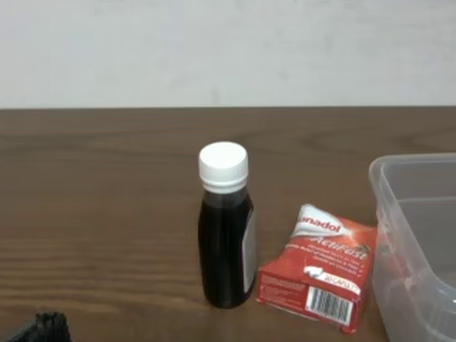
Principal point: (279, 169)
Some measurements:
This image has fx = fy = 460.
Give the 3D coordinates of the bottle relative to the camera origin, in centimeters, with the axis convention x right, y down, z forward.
(-3.2, 2.5, 28.3)
